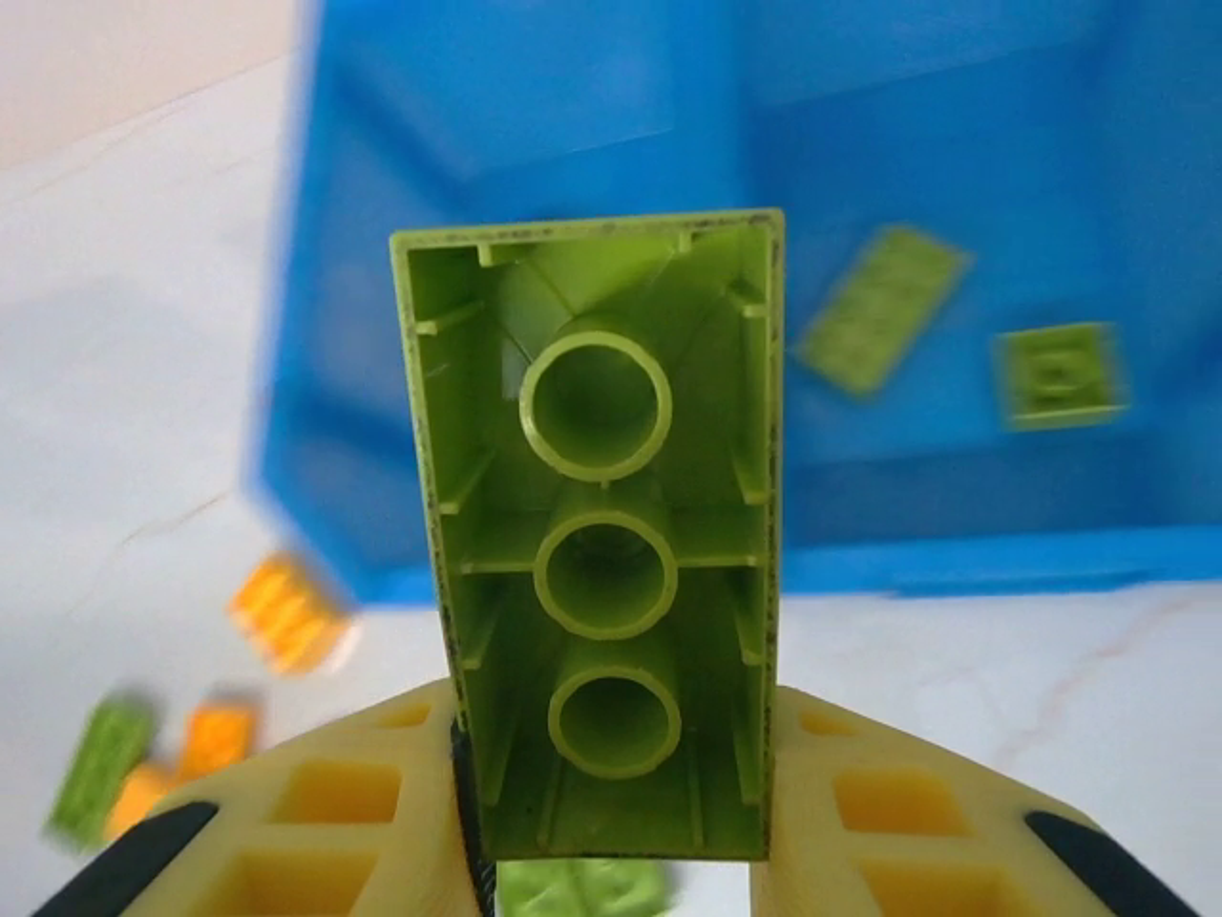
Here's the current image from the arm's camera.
If a robot asked for the rightmost of the small green brick at x=121, y=726 and the square green brick at x=1058, y=371 picked the small green brick at x=121, y=726, did it make a mistake?
yes

From the camera's angle, does the lime green brick at x=905, y=272 head right if it's pushed away from the small green brick at x=121, y=726?
yes

Does a band rising from the image's bottom edge touch the square green brick at x=1058, y=371 before it touches the small green brick at x=121, y=726?
no

Say someone nudges the square green brick at x=1058, y=371 straight away from the middle of the picture. Would it slide right or left?
right

